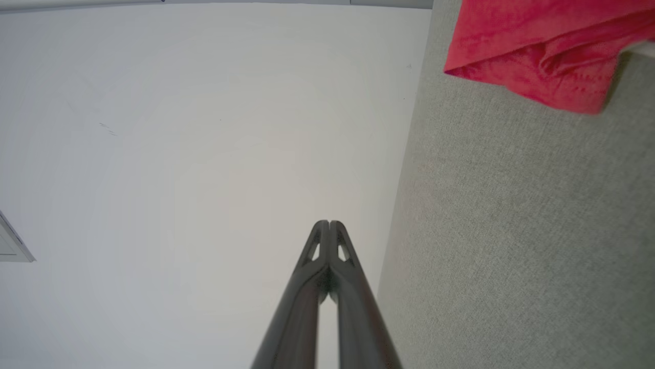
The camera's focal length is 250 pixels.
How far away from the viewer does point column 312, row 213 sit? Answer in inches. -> 26.1 in.
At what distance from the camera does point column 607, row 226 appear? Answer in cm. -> 10.6 cm.
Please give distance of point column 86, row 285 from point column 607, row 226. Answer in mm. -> 993 mm.
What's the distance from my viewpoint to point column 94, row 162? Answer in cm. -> 56.9 cm.
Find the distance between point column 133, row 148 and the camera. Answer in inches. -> 22.2 in.
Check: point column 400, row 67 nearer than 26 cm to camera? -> No.
